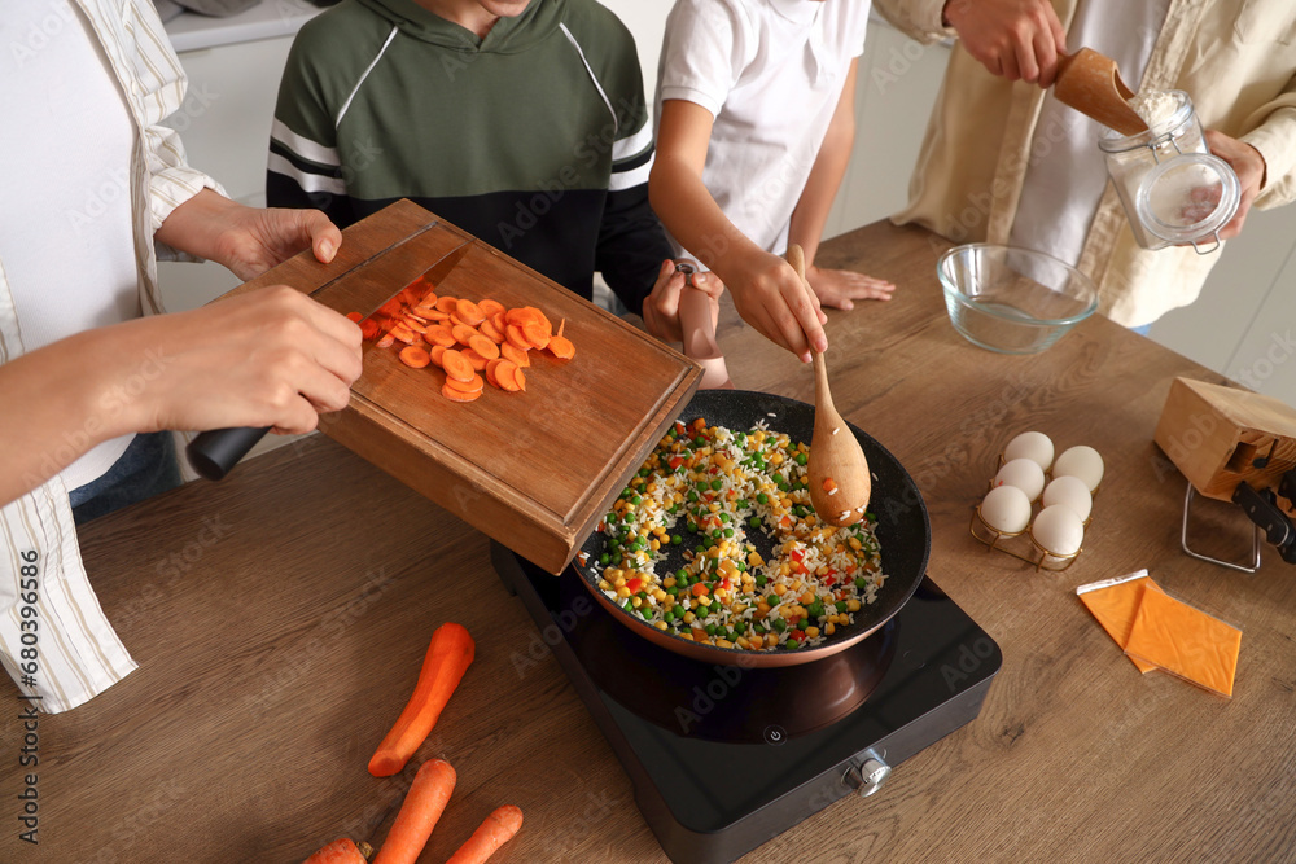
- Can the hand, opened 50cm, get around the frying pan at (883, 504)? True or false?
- true
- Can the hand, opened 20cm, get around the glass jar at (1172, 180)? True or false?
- true
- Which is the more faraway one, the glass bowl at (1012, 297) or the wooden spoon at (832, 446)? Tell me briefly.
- the glass bowl
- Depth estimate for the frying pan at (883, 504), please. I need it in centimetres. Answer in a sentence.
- It's roughly 86.5cm from the lens.
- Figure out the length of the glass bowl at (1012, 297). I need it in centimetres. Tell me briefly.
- Roughly 17.8cm at its longest.
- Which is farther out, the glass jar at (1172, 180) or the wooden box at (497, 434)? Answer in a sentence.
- The glass jar lies farther out.
